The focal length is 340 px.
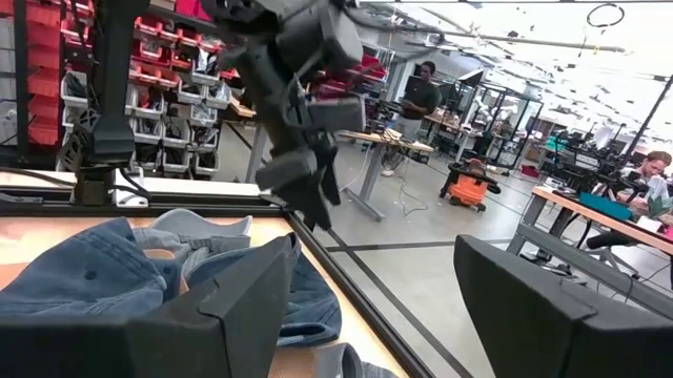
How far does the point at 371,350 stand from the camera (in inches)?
18.66

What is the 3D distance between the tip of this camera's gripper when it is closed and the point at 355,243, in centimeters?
257.2

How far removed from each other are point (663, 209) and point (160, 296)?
262.9 cm

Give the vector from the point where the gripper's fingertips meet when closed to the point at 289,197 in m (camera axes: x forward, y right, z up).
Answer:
(0.246, -0.061, 0.011)

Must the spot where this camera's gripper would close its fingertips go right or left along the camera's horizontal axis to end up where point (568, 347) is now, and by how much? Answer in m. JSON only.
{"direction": "right", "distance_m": 0.030}

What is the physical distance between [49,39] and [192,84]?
0.821 m

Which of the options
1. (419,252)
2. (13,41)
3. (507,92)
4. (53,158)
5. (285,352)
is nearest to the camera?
(285,352)

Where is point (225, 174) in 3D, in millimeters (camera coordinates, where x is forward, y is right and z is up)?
(3084, -1024, 147)

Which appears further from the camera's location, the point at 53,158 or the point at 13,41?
the point at 53,158

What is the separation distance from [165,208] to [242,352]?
0.648 metres

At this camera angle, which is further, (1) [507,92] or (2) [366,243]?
(1) [507,92]

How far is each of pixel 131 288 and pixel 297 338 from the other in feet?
0.627

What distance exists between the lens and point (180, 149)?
7.123 ft

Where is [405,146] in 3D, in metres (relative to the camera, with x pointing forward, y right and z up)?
(2.913, 0.579, 0.382)

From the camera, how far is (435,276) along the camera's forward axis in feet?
8.258

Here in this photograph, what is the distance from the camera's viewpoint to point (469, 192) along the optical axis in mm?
4265

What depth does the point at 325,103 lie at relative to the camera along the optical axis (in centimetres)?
36.8

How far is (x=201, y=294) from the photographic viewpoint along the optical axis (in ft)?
0.219

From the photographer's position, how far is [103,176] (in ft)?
1.875

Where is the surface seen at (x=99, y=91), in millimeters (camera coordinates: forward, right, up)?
(513, -365, 152)

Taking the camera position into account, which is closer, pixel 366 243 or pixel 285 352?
pixel 285 352

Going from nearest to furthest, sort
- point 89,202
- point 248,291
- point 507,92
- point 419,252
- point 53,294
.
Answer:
1. point 248,291
2. point 53,294
3. point 89,202
4. point 419,252
5. point 507,92

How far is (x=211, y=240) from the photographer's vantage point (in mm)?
551

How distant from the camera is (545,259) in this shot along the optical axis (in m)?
2.621

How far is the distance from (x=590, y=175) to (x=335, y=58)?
2853mm

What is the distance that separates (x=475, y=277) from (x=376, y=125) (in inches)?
119.16

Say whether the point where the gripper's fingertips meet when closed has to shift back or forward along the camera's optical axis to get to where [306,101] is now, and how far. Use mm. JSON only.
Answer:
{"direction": "forward", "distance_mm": 254}
